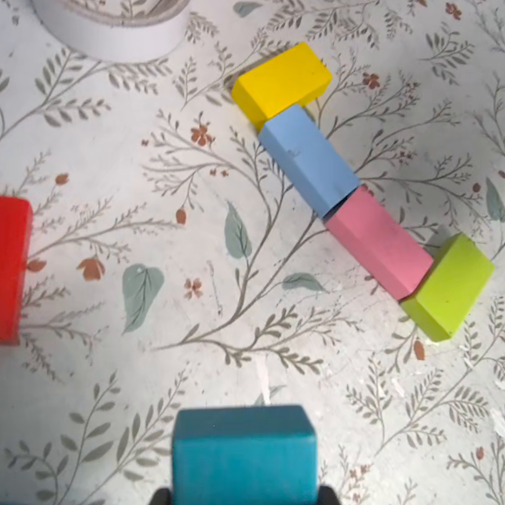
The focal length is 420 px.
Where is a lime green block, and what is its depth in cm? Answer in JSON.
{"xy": [439, 305], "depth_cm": 23.7}
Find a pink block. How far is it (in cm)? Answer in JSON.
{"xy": [361, 225], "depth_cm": 23.8}
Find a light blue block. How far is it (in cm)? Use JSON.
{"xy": [245, 452], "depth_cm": 8.2}
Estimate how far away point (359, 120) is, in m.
0.283
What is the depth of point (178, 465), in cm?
8.2
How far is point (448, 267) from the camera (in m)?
0.247
